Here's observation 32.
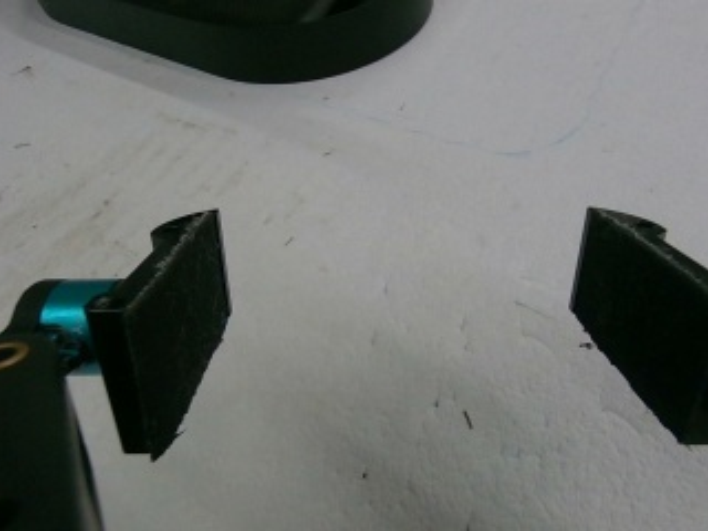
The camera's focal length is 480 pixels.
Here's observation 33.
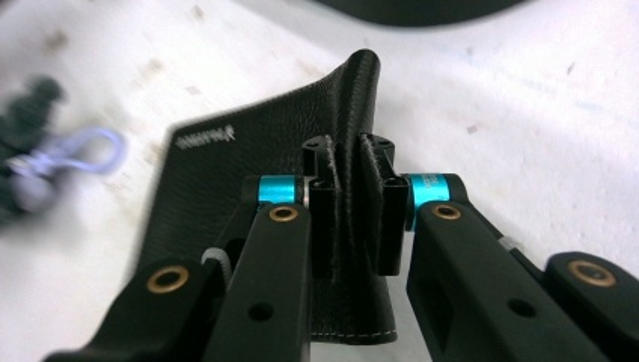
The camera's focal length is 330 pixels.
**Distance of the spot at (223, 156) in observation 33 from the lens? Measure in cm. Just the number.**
13.9

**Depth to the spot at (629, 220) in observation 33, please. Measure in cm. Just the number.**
9.9

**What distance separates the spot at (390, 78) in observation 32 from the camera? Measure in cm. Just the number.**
23.6

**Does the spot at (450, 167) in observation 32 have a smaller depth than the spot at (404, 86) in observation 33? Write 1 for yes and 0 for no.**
0

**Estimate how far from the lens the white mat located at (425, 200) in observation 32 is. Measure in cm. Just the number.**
18.6

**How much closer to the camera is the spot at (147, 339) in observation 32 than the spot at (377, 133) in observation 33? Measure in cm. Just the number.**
6.4

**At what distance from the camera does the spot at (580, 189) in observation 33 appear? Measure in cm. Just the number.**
10.6

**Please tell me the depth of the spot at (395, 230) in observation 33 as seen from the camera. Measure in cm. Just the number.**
8.7

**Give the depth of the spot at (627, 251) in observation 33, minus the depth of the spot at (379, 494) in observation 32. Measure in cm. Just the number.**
-2.9

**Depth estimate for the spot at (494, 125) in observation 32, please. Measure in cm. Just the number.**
20.8

